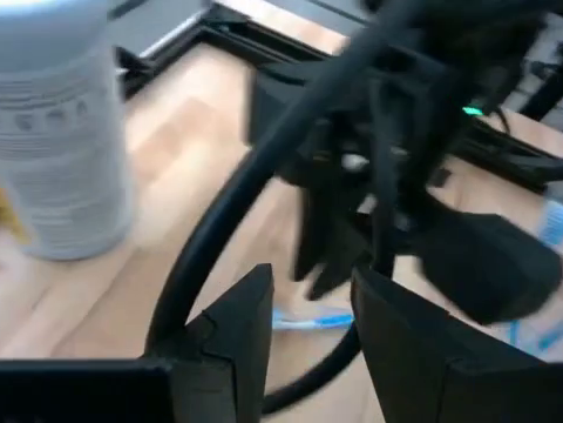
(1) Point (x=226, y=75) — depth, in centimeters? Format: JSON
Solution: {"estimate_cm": 51.4}
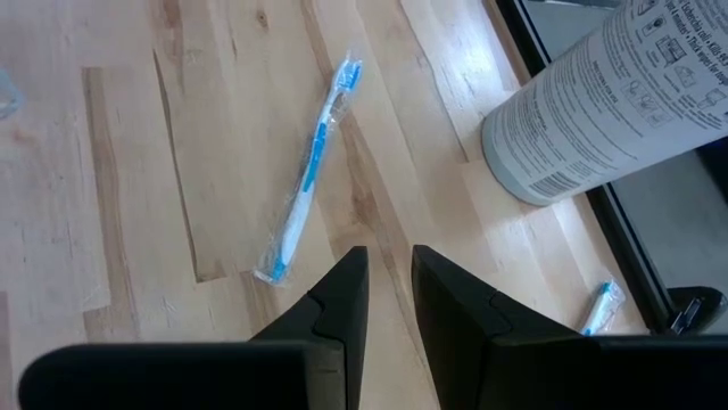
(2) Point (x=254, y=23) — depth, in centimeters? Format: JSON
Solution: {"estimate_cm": 29.6}
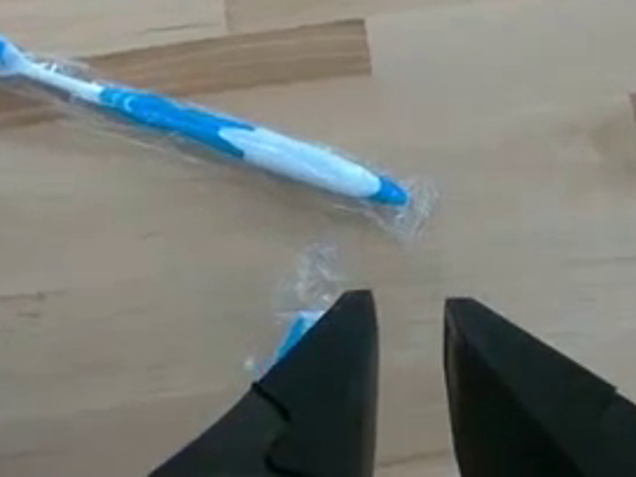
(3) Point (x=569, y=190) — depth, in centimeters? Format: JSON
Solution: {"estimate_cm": 27.9}
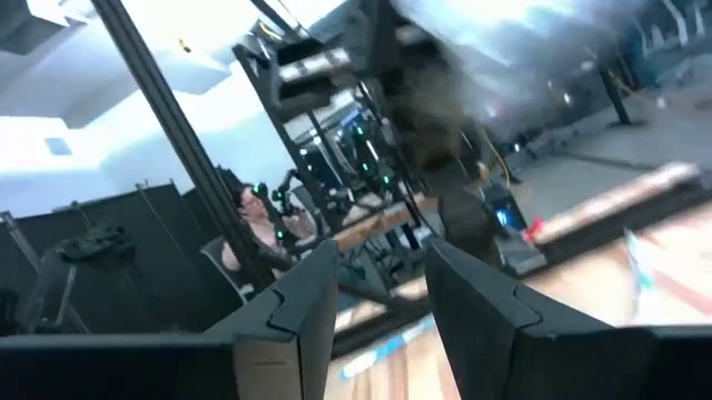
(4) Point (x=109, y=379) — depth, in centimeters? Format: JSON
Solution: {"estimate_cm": 3.6}
